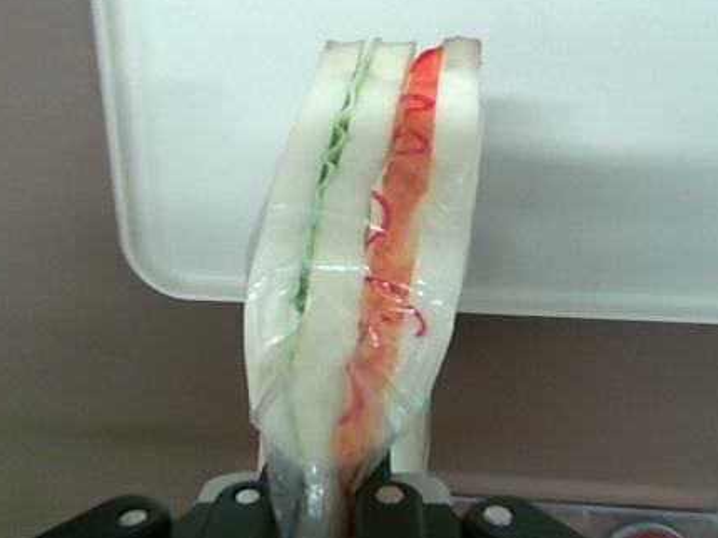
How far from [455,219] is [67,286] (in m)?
0.293

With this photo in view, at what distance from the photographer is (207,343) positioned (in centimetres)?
38.1

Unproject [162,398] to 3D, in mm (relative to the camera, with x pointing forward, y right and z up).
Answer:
(399, -118, -78)

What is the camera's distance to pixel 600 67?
0.300 meters

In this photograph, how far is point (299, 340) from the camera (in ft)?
0.440

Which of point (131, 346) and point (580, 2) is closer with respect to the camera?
point (580, 2)

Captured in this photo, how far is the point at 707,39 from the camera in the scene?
290 mm

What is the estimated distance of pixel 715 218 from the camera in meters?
0.324

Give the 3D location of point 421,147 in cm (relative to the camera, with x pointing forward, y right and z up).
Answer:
(16.1, 1.6, 3.0)

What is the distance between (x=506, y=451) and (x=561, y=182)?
0.558 ft

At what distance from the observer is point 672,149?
1.024 feet

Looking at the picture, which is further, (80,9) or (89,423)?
(89,423)

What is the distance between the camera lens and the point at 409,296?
139 mm

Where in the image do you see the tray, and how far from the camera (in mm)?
(650, 45), 294 mm

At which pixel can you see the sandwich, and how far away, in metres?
(368, 281), 0.140 metres

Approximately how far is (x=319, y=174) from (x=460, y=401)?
0.253 meters

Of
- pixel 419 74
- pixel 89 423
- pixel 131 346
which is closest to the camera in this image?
pixel 419 74

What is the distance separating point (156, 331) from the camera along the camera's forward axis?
381 millimetres

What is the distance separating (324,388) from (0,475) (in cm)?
39.5
